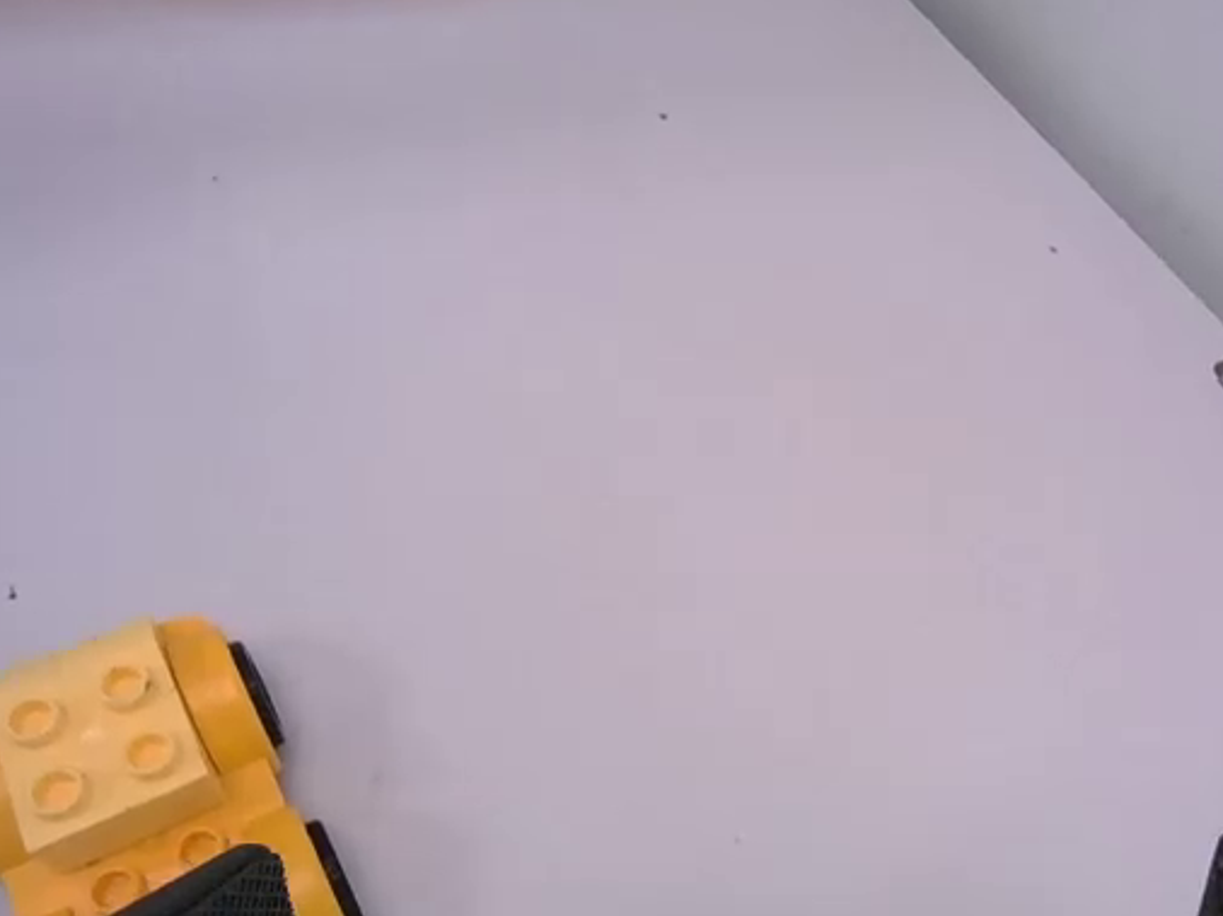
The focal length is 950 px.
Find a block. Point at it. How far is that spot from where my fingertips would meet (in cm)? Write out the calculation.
Where the fingertips would meet: at (744, 893), depth ≈ 9.5 cm
Block: at (102, 762), depth ≈ 18.1 cm
Ahead = object depth - fingertip depth = 18.1 - 9.5 = 8.6 cm
Right of the fingertips ≈ -12.3 cm
Down from the fingertips ≈ 0.7 cm
Straight-line distance = √(ahead² + right² + down²) = √(8.6² + (-12.3)² + 0.7²) = 15.0 cm
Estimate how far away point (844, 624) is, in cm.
28.2
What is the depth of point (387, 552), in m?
0.26
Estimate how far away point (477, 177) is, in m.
0.35
